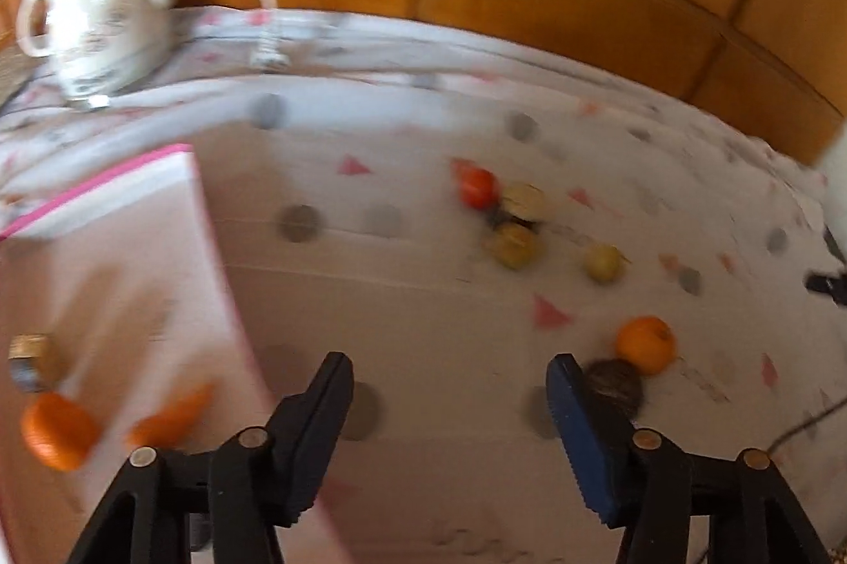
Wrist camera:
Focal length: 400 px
If this photo were flipped left-to-right, would the carrot be to the right or left of the tomato located at 476,187?
Answer:
Right.
Which way should the carrot slide to get closer to the centre of the photo, left or right?
Answer:
Right.
Would it be accurate to say the carrot is farther from the camera than the cut roll?
Answer:
No.
